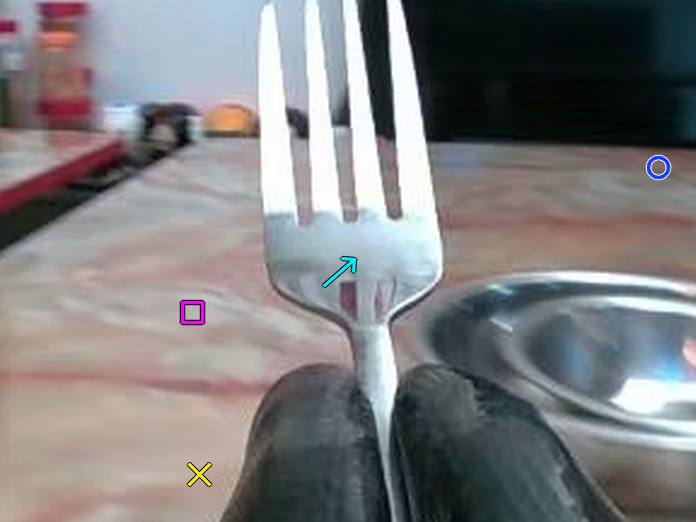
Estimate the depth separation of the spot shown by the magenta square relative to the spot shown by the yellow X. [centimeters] 18.0
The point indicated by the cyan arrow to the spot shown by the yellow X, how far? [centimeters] 24.4
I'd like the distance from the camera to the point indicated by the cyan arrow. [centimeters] 12.6
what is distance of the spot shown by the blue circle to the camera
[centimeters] 99.6
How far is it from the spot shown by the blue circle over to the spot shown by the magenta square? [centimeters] 61.6
